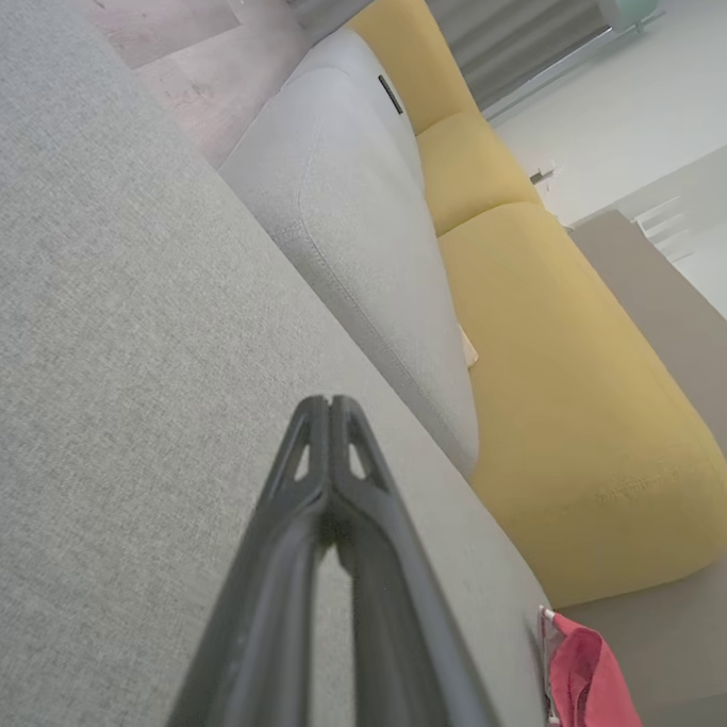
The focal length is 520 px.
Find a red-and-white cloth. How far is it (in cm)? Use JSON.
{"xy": [583, 677], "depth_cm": 46.4}
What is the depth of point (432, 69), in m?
2.568
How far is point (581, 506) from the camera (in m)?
0.810
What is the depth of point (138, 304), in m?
0.232
